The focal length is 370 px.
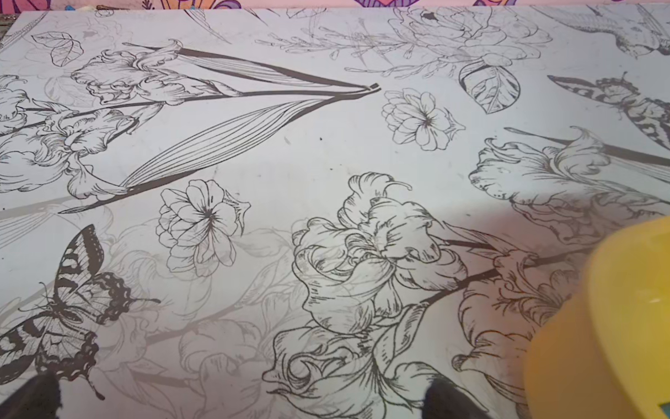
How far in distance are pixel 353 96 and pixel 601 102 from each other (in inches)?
7.36

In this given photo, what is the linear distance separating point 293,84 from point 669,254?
22.7cm

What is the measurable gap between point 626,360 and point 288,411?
0.113m

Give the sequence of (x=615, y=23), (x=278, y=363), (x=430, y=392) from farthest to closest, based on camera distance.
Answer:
(x=615, y=23) > (x=278, y=363) > (x=430, y=392)

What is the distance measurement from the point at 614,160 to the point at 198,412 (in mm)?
298

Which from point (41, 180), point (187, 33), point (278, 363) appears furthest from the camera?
point (187, 33)

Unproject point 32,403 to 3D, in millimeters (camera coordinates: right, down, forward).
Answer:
(-68, 42, 72)

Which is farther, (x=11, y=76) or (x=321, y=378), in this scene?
(x=11, y=76)

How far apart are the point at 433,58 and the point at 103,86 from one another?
281 millimetres

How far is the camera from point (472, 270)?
223 millimetres

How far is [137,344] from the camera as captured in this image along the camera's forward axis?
16.1cm

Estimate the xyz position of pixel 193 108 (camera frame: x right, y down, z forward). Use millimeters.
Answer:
(-107, -72, 262)

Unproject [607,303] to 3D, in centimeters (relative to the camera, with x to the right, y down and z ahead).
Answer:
(8.3, 2.7, 14.5)

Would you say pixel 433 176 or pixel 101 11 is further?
pixel 101 11

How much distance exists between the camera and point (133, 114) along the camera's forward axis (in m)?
0.248

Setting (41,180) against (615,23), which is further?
(615,23)

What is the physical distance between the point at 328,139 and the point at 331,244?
0.082 metres

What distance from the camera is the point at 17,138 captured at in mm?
215

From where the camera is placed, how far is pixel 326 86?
30.1cm

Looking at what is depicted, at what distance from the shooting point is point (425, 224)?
23.6cm

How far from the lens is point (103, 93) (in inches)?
10.09

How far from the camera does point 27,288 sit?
0.533 ft

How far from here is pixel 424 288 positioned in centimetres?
21.0
